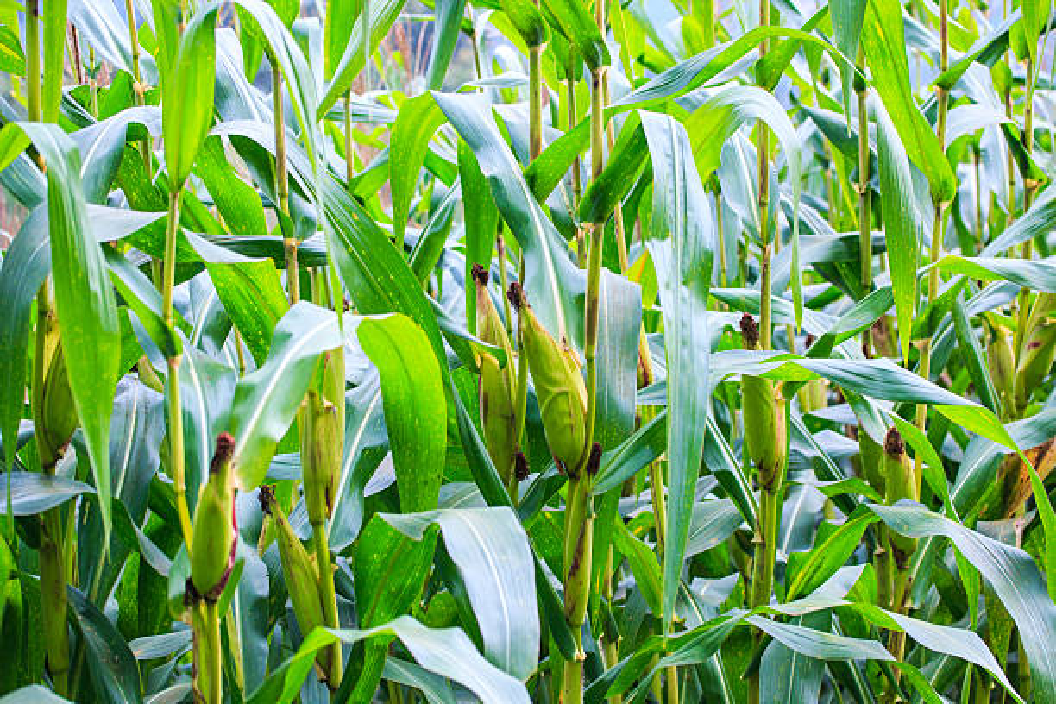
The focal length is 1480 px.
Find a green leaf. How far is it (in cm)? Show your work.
Location: (684, 325)
Edge pixels: (668, 118), (668, 625)
Apparent size = 625 - 118 = 507 px
Physical size ≈ 61.0 cm
Depth = focal length × physical size / apparent size = 1480 × 61.0 / 507 = 178.1 cm
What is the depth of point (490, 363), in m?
2.025
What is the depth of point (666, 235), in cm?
182.8
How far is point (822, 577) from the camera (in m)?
2.290
